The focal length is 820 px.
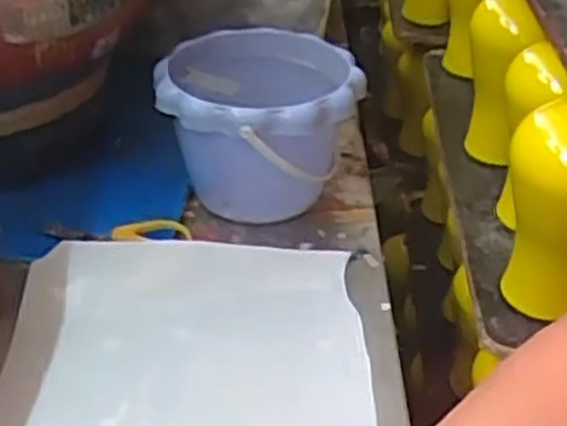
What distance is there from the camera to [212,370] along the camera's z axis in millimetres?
513

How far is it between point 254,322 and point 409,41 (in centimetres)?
81.2

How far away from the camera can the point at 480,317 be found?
2.209 feet

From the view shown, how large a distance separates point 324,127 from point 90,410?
253 mm

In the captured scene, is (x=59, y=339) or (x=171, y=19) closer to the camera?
(x=59, y=339)

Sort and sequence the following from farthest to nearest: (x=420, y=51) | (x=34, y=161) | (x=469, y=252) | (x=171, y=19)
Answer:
(x=420, y=51) → (x=171, y=19) → (x=469, y=252) → (x=34, y=161)

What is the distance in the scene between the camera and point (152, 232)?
60.9cm

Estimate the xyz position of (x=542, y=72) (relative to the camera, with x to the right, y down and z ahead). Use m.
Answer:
(0.219, -0.119, 0.700)

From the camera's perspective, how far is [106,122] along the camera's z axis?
27.08 inches

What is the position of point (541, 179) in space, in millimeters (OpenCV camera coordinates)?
(187, -24, 600)

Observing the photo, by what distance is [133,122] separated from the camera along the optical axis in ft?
2.295

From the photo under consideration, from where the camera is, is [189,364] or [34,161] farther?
[34,161]

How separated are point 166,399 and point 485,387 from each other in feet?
0.697

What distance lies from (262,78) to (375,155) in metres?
0.770

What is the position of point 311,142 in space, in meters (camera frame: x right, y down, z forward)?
(0.020, -0.050, 0.586)

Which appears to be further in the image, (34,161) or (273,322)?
(34,161)

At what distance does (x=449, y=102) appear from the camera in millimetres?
1035

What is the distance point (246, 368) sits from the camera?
518mm

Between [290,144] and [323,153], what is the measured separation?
37 mm

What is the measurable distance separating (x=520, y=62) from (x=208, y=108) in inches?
11.89

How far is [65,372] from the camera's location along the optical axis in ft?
1.637

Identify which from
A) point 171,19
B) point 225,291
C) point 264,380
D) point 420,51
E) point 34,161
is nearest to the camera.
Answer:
point 264,380

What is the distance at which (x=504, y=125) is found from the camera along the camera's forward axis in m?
0.853
